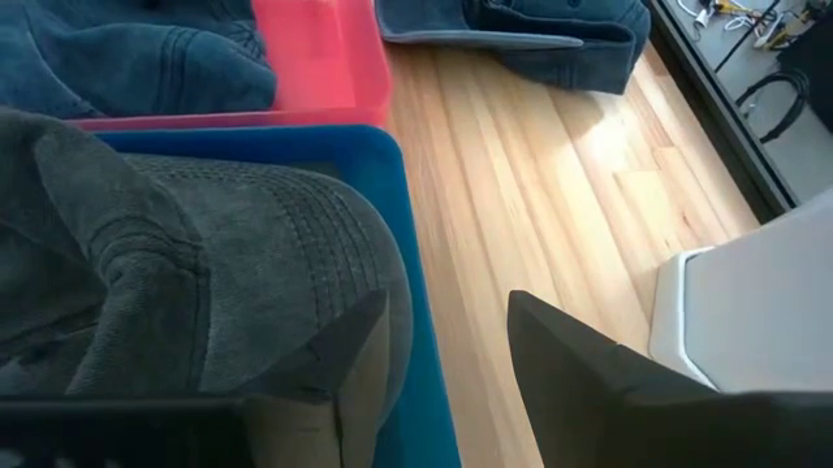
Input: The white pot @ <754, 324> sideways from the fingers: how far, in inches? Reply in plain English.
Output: Seen from the wrist camera, the white pot @ <754, 324> is offset from the fingertips by 5.8in to the right.
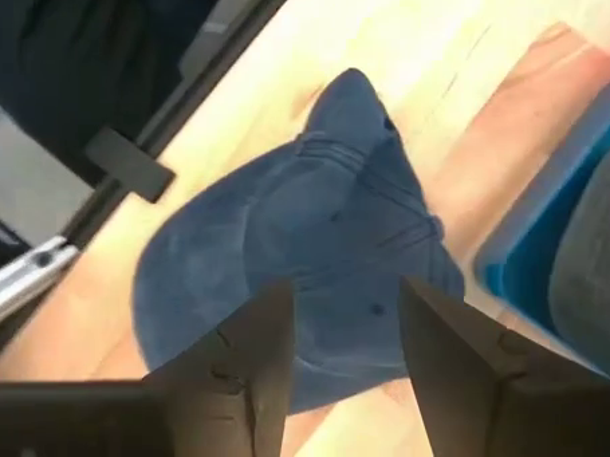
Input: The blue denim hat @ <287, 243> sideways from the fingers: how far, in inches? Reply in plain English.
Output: Seen from the wrist camera, the blue denim hat @ <287, 243> is offset from the fingertips by 0.9in to the left.
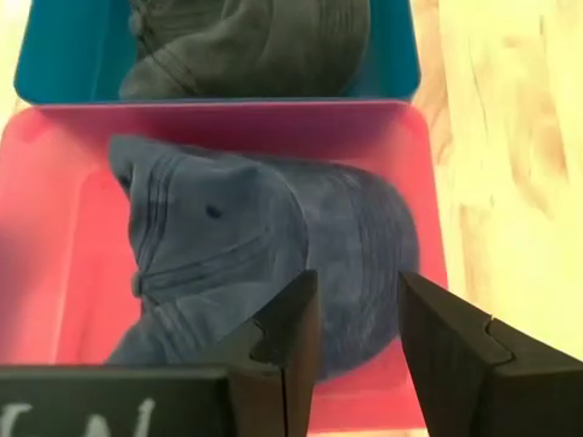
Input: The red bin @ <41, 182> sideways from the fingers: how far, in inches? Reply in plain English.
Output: Seen from the wrist camera, the red bin @ <41, 182> is offset from the fingertips by 7.8in to the left.
